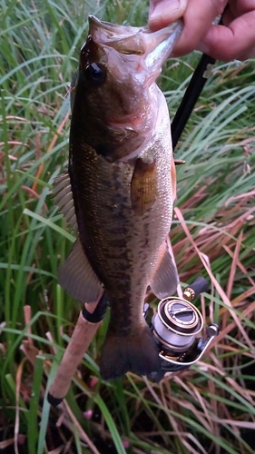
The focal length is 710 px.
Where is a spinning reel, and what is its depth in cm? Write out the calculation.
Pixel: (181, 330)
Edges: (173, 371), (197, 278)
Size in pixels = sqrt((197 - 173)**2 + (371 - 278)**2) = 96 px
Real size ~ 10.6 cm
Distance from the camera = focal length * real size / size in pixels = 710 * 10.6 / 96 = 78.4 cm
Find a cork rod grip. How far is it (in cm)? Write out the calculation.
Pixel: (72, 359)
Edges: (52, 404), (88, 321)
Size in pixels = sqrt((88 - 52)**2 + (404 - 321)**2) = 90 px
Real size ~ 9.8 cm
Distance from the camera = focal length * real size / size in pixels = 710 * 9.8 / 90 = 77.3 cm
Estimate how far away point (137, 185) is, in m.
0.631
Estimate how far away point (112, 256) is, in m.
0.674
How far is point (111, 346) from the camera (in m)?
0.729
